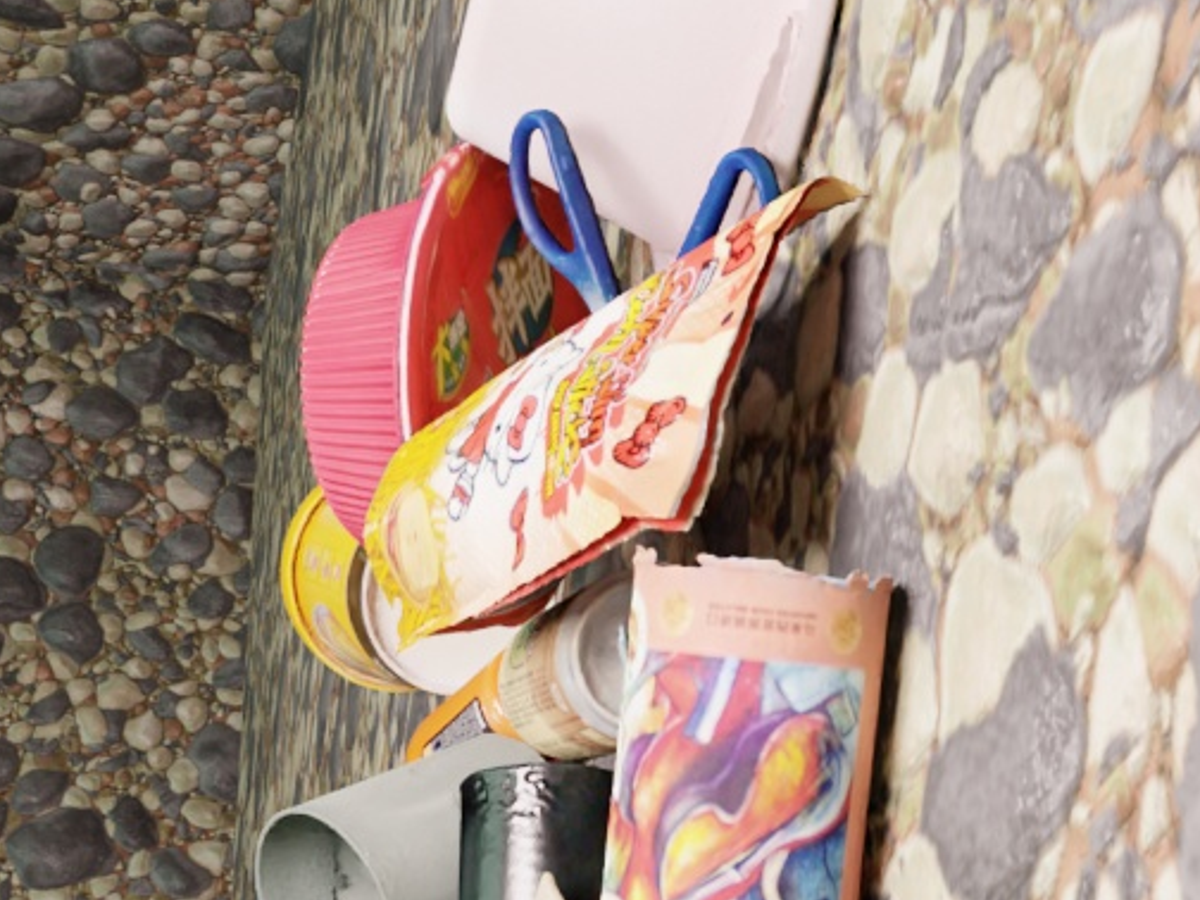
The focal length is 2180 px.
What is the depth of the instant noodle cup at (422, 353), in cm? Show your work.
Opposite edges: (318, 485), (547, 261)
Physical span ~ 12.7 cm
Span in pixels = sqrt((547 - 318)**2 + (485 - 261)**2) = 320 px
Distance = focal length * physical span / span in pixels = 2180 * 12.7 / 320 = 86.5 cm
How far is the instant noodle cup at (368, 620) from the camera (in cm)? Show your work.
Opposite edges: (287, 526), (490, 662)
Physical span ~ 11.6 cm
Span in pixels = sqrt((490 - 287)**2 + (662 - 526)**2) = 244 px
Distance = focal length * physical span / span in pixels = 2180 * 11.6 / 244 = 103.6 cm
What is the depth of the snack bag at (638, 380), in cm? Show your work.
Opposite edges: (367, 517), (858, 196)
Physical span ~ 18.2 cm
Span in pixels = sqrt((858 - 367)**2 + (517 - 196)**2) = 587 px
Distance = focal length * physical span / span in pixels = 2180 * 18.2 / 587 = 67.6 cm
